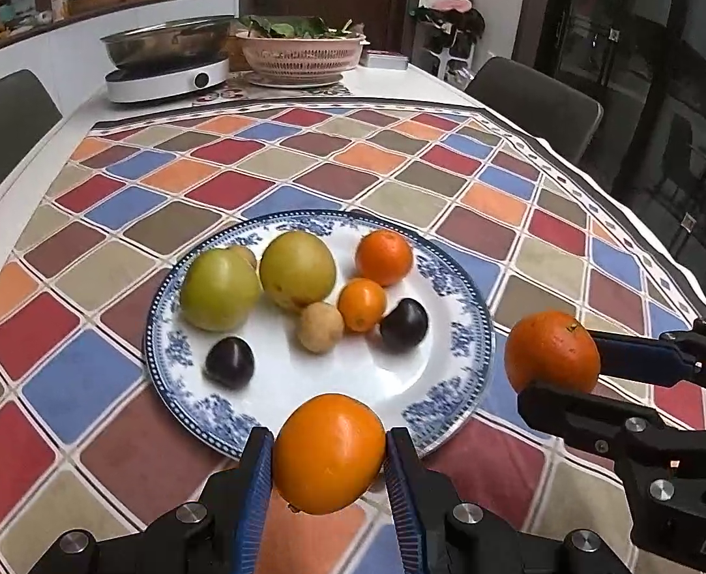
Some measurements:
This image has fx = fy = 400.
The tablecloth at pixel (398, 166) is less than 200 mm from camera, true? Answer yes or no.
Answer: no
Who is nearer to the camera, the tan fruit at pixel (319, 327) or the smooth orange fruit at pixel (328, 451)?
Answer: smooth orange fruit
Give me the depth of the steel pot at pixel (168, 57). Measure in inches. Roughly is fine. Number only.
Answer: 23
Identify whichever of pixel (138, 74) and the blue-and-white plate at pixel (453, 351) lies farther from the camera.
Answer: pixel (138, 74)
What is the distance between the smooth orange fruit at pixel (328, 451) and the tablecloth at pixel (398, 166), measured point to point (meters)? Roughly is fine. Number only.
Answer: 0.40
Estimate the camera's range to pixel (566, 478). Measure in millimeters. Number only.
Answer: 188
